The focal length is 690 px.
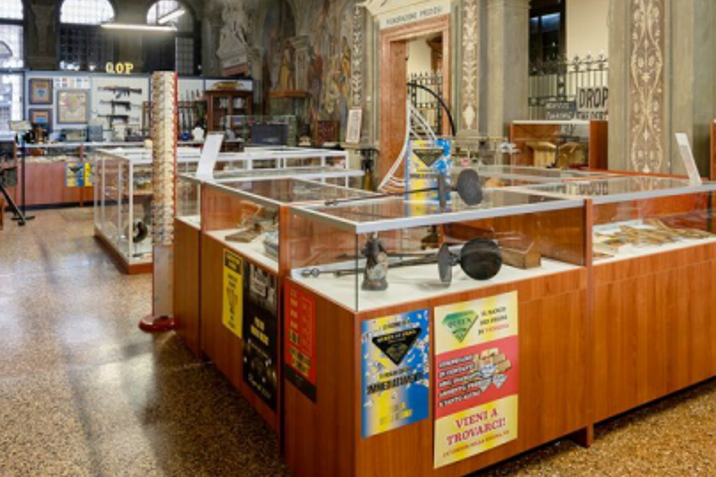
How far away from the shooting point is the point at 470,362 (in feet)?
8.46

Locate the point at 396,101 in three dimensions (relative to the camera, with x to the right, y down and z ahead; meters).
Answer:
(0.67, -2.37, 11.87)

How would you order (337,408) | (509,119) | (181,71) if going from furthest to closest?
1. (181,71)
2. (509,119)
3. (337,408)

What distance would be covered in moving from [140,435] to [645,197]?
2636 millimetres

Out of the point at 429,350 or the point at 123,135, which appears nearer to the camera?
the point at 429,350

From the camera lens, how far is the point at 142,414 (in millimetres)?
3557

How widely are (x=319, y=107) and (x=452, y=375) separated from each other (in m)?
12.7

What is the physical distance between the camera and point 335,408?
2452 millimetres

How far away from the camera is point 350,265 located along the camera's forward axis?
2752mm

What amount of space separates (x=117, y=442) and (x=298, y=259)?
1225 millimetres

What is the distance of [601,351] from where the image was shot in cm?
301

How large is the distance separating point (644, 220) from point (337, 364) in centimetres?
194

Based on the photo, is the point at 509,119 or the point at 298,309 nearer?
the point at 298,309

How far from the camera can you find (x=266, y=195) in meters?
3.43

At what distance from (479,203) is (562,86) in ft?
29.5

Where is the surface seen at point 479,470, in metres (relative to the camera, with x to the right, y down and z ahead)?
(0.49, 0.93, 2.79)

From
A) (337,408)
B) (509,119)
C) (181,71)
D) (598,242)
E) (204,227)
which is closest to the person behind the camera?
(337,408)

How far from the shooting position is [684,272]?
331cm

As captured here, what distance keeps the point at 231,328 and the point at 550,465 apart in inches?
66.1

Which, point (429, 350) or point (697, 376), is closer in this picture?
point (429, 350)

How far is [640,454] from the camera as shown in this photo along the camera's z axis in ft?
9.56

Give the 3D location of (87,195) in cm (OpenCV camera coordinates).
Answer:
(-490, -79, 1304)

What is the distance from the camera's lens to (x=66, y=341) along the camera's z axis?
482 cm
